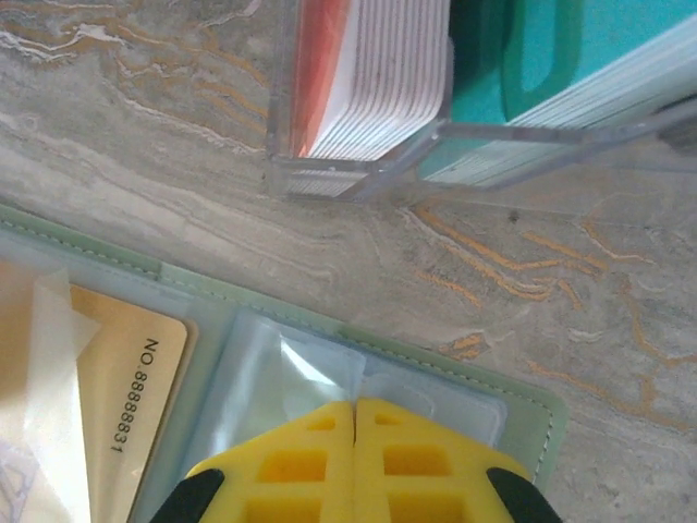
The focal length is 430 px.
The correct sideways move for the gripper to avoid the empty pocket seen at (310, 376) is to the right.
Seen from the camera, the offset of the credit cards seen at (370, 76) from the empty pocket seen at (310, 376) is 1.1 centimetres right, 4.8 centimetres up and 4.8 centimetres back.
